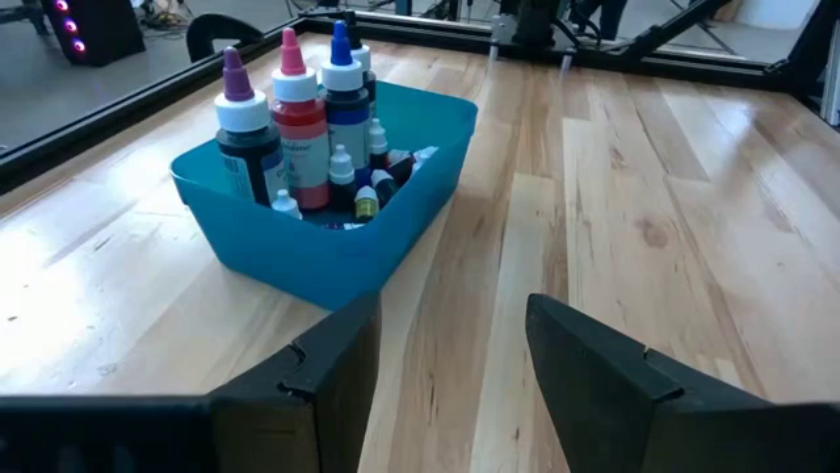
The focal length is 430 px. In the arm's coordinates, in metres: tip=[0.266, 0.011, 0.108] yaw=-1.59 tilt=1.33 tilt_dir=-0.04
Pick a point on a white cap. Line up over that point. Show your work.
White cap: at (343, 172)
Where the gripper would land: below the picture
Offset right in the picture ≈ -0.062 m
Offset up in the picture ≈ 0.187 m
Picture right, in the arm's axes = (cos(yaw), sin(yaw)) = (cos(-1.59), sin(-1.59)) = (-0.019, -1.000)
Picture up, in the arm's axes = (-sin(yaw), cos(yaw)) = (1.000, -0.019)
Move = offset right · picture right + offset up · picture up = -0.062 · (-0.019, -1.000) + 0.187 · (1.000, -0.019) = (0.188, 0.058) m
New position = tip + move = (0.266, 0.011) + (0.188, 0.058) = (0.454, 0.069) m
Length of the move = √(0.188² + 0.058²) = 0.197 m
Lined up before moving (within 0.02 m)? 0.197 ≥ 0.02, so no
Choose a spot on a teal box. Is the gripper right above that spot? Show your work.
Teal box: at (328, 264)
Where the gripper would land: below the picture
Offset right in the picture ≈ -0.055 m
Offset up in the picture ≈ 0.092 m
Picture right, in the arm's axes = (cos(yaw), sin(yaw)) = (cos(-1.59), sin(-1.59)) = (-0.019, -1.000)
Picture up, in the arm's axes = (-sin(yaw), cos(yaw)) = (1.000, -0.019)
Move = offset right · picture right + offset up · picture up = -0.055 · (-0.019, -1.000) + 0.092 · (1.000, -0.019) = (0.093, 0.053) m
New position = tip + move = (0.266, 0.011) + (0.093, 0.053) = (0.359, 0.064) m
Length of the move = √(0.093² + 0.053²) = 0.107 m
Lined up (within 0.02 m)? 0.107 ≥ 0.02, so no
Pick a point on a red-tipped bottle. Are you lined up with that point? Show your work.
Red-tipped bottle: at (298, 111)
Where the gripper would land: below the picture
Offset right in the picture ≈ -0.088 m
Offset up in the picture ≈ 0.182 m
Picture right, in the arm's axes = (cos(yaw), sin(yaw)) = (cos(-1.59), sin(-1.59)) = (-0.019, -1.000)
Picture up, in the arm's axes = (-sin(yaw), cos(yaw)) = (1.000, -0.019)
Move = offset right · picture right + offset up · picture up = -0.088 · (-0.019, -1.000) + 0.182 · (1.000, -0.019) = (0.184, 0.085) m
New position = tip + move = (0.266, 0.011) + (0.184, 0.085) = (0.450, 0.096) m
Length of the move = √(0.184² + 0.085²) = 0.203 m
Lined up (within 0.02 m)? 0.203 ≥ 0.02, so no
